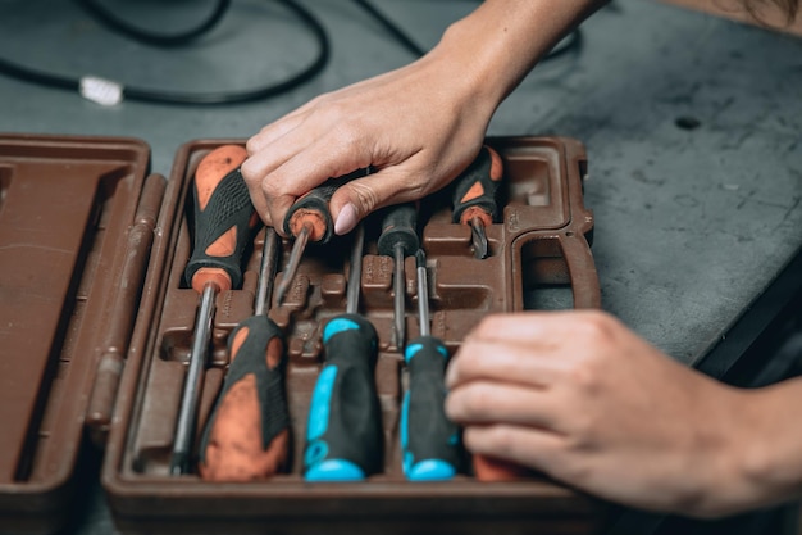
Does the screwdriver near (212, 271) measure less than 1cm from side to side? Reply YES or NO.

NO

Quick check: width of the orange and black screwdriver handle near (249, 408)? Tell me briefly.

About 3.6cm, judging by the image.

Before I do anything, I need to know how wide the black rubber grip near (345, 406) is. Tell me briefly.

Maybe 3.4cm.

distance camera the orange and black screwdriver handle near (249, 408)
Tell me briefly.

Looks like 67.3cm.

